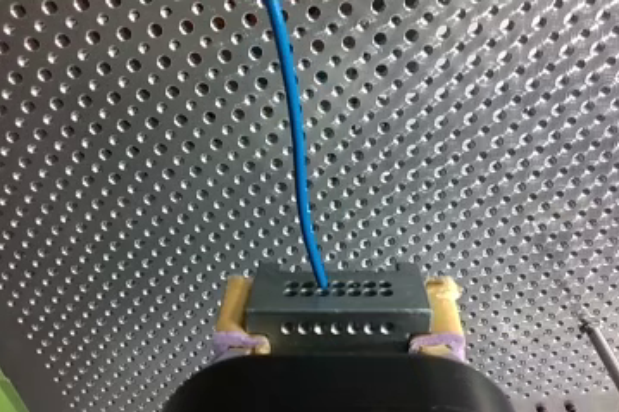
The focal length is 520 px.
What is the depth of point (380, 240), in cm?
41.9
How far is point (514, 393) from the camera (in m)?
0.528
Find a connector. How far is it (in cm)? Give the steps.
Location: (337, 305)
Endpoints: (245, 309), (428, 309)
Apparent size = 428 - 245 = 183 px
Real size ≈ 3.9 cm
Distance = focal length * real size / apparent size = 520 * 3.9 / 183 = 11.1 cm
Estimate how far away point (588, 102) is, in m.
0.360
